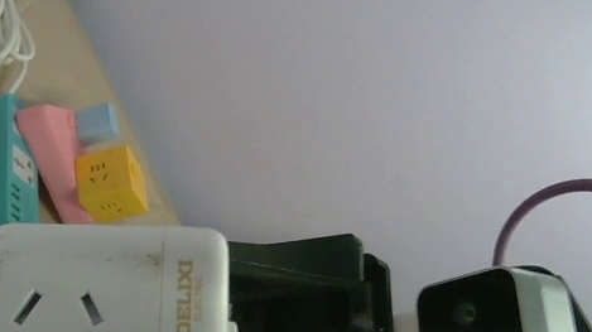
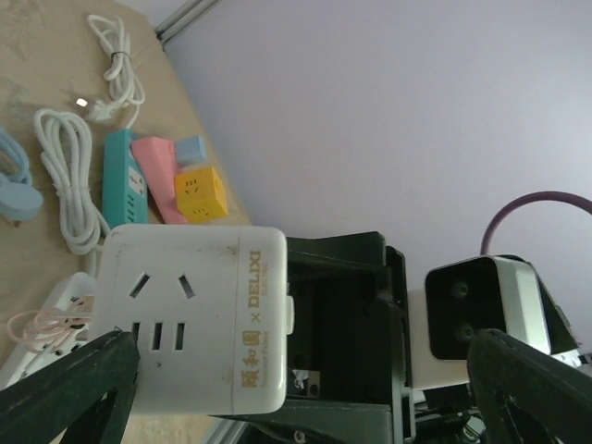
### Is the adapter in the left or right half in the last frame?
Left

